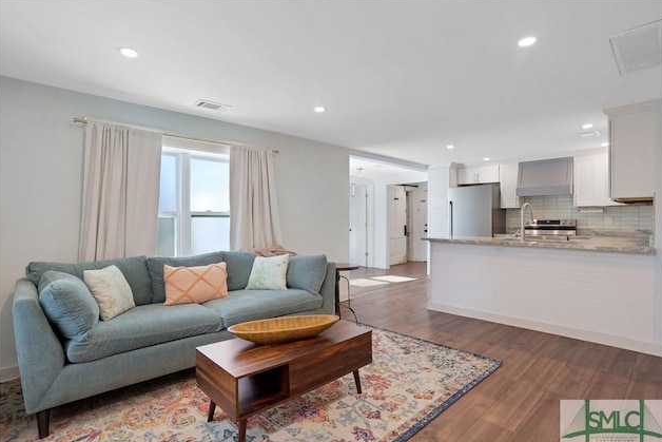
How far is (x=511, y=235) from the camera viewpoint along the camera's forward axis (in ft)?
20.1

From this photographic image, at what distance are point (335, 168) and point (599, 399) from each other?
388 cm

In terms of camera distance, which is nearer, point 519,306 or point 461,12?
point 461,12

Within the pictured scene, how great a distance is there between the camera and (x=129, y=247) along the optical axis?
10.2 ft

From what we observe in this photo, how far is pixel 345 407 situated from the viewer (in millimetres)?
2123

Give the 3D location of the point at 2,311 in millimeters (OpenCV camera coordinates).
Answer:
(-2544, 702, 2584)

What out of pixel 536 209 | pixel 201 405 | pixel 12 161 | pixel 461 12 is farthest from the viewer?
pixel 536 209

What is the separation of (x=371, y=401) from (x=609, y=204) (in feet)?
17.1

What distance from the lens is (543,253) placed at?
3.62m

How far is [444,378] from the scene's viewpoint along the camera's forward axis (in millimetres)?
2498

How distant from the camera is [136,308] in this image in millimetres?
2651

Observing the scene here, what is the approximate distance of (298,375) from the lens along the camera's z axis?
73.6 inches

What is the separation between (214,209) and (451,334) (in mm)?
2985

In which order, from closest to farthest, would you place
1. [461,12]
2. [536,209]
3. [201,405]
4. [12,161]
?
1. [461,12]
2. [201,405]
3. [12,161]
4. [536,209]

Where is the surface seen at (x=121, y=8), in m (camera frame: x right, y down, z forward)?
(-1.13, -1.14, 1.79)

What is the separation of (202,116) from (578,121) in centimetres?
426

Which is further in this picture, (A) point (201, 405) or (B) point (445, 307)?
(B) point (445, 307)

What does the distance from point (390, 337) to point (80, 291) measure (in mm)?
2636

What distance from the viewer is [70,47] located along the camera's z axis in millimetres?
2197

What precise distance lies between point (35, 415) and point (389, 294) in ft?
14.1

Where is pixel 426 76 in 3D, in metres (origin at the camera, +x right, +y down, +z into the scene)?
(0.76, -1.15, 2.65)

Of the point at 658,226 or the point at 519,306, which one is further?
the point at 519,306

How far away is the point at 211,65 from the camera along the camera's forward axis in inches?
97.3
